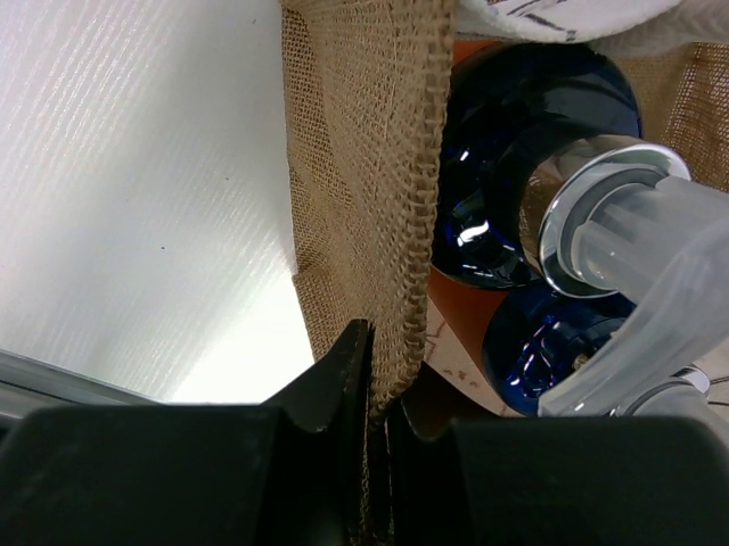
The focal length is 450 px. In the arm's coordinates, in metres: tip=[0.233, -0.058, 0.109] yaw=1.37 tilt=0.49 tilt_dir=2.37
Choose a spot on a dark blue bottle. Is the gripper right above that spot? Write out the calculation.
Dark blue bottle: at (527, 99)
Going straight down, the gripper lands at: (345, 273)
Error right in the picture ≈ 0.024 m
Error up in the picture ≈ 0.075 m
Picture right, in the arm's axes = (cos(yaw), sin(yaw)) = (cos(1.37), sin(1.37)) = (0.199, 0.980)
Picture up, in the arm's axes = (-sin(yaw), cos(yaw)) = (-0.980, 0.199)
Move = error right * picture right + error up * picture up = 0.024 * (0.199, 0.980) + 0.075 * (-0.980, 0.199) = (-0.069, 0.038) m
New position = tip + move = (0.233, -0.058) + (-0.069, 0.038) = (0.164, -0.020) m
Distance to move = sqrt((-0.069)^2 + 0.038^2) = 0.079 m
Lined up (within 0.02 m)? 0.079 >= 0.02, so no
